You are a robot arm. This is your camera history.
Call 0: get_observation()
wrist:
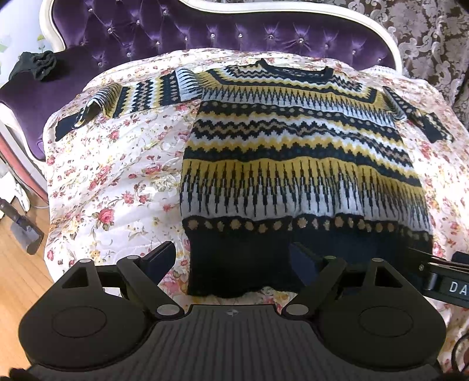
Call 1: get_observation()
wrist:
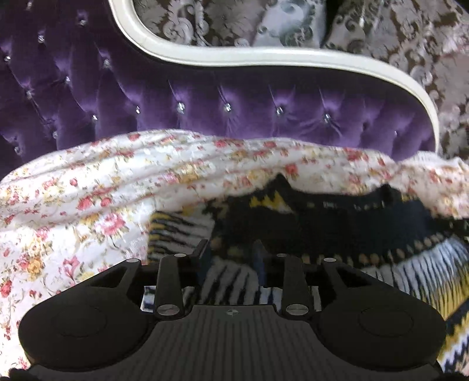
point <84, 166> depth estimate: 264 mm
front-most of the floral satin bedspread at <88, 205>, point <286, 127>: the floral satin bedspread at <88, 205>
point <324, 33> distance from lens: 304 mm
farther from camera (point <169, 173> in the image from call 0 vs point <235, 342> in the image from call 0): point <169, 173> in the image from call 0
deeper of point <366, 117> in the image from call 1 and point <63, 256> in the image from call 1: point <366, 117> in the image from call 1
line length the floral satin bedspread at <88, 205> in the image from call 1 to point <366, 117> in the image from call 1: 495 mm
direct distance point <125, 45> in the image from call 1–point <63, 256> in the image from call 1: 395 mm
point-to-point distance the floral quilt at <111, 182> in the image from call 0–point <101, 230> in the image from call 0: 74 mm
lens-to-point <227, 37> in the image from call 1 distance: 357 mm
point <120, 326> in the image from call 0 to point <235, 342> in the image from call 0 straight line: 33 mm
